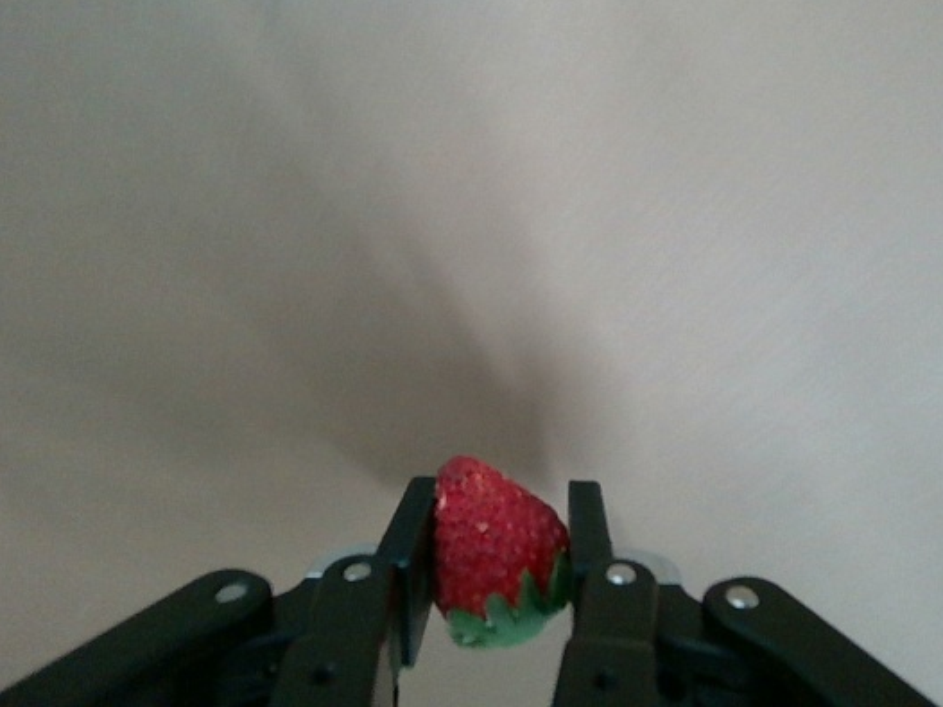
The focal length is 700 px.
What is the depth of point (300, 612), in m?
0.114
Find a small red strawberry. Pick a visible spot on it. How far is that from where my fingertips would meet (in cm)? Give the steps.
Where the fingertips would meet: at (505, 546), depth: about 16.4 cm
Small red strawberry: at (495, 549), depth: about 13.1 cm
Ahead = object depth - fingertip depth = 13.1 - 16.4 = -3.3 cm
Right of the fingertips: about 0.0 cm
Down from the fingertips: about -1.2 cm
Straight-line distance = sqrt(ahead^2 + right^2 + down^2) = sqrt((-3.3)^2 + 0.0^2 + (-1.2)^2) = 3.5 cm
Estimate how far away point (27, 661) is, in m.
0.181
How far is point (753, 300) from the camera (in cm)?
17.1
